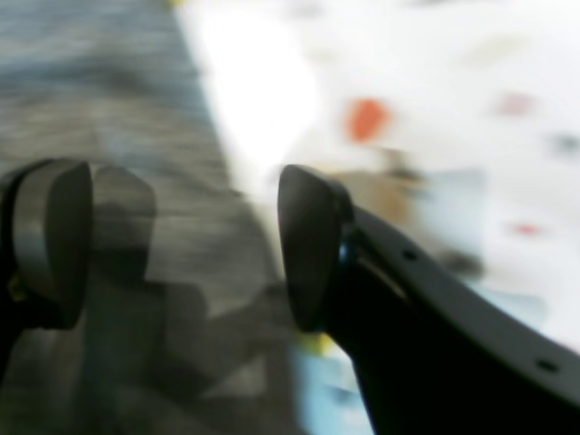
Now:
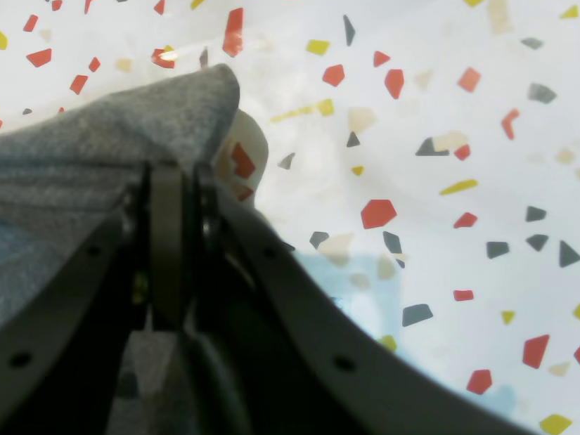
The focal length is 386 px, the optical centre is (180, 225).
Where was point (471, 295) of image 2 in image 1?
[533, 221]
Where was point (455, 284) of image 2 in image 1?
[505, 207]
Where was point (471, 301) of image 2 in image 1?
[533, 230]
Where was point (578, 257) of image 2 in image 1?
out of view
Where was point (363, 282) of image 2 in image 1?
hidden
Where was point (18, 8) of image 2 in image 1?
out of view
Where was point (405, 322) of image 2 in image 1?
hidden
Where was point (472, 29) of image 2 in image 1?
out of view
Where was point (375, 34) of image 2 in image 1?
out of view
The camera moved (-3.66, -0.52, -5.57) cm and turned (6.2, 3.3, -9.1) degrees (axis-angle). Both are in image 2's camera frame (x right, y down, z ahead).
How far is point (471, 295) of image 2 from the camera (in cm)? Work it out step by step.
Same point in image 1: (533, 221)
Lens distortion: small
With the camera's turn undone = (533, 221) rotated by (-6.2, -3.3, 9.1) degrees = (491, 314)
Disparity in x = 491 - 471 = 20 px
Pixels from centre = 491 - 180 = 311 px
Depth = (focal length × move right - pixels from centre × move ahead) / disparity = (386 × (-3.66) - 311 × (-5.57)) / 20 = (-1412.76 - (-1732.27)) / 20 = 319.51 / 20 = 16.0 cm
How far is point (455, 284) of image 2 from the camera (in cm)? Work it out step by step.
Same point in image 1: (505, 207)
Lens distortion: small
With the camera's turn undone = (505, 207) rotated by (-6.2, -3.3, 9.1) degrees = (467, 297)
Disparity in y = 297 - 284 = 13 px
Pixels from centre = 297 - 225 = 72 px
Depth = (focal length × move down - pixels from centre × move ahead) / disparity = (386 × (-0.52) - 72 × (-5.57)) / 13 = (-200.72 - (-401.04)) / 13 = 200.32 / 13 = 15.4 cm
